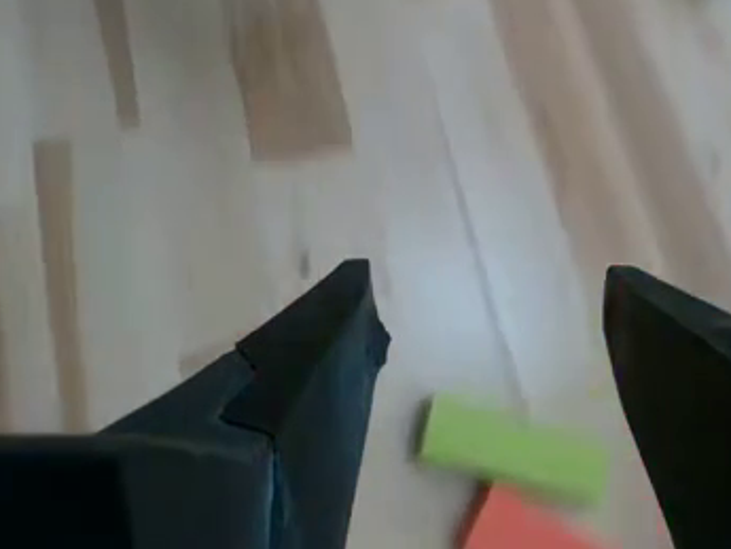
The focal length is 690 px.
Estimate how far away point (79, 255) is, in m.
0.27
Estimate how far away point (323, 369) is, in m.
0.07
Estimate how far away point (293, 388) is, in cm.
6.6
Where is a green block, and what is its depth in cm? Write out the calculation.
Pixel: (477, 441)
Edges: (426, 426), (607, 474)
Size in the image = sqrt((607 - 426)^2 + (474 - 426)^2) = 187 px
Real size ≈ 7.6 cm
Depth = focal length * real size / size in the image = 690 * 7.6 / 187 = 28.0 cm
